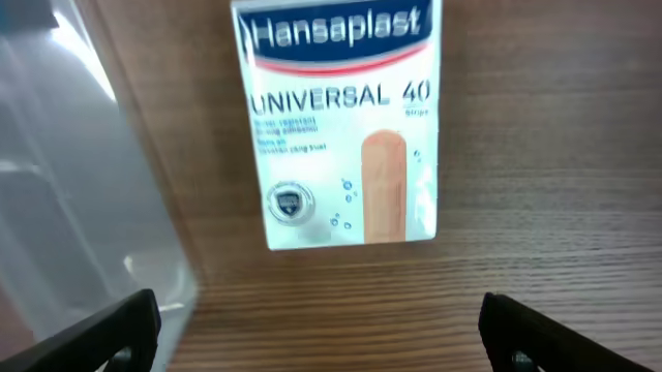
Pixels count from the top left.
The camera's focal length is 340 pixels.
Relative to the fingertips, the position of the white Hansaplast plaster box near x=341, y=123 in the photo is higher.
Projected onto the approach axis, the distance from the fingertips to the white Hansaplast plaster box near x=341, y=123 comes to 6.4 cm.
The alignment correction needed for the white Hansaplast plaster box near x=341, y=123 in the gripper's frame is 0.5 cm right and 3.7 cm up.
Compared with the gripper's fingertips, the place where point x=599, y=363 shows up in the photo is lower.
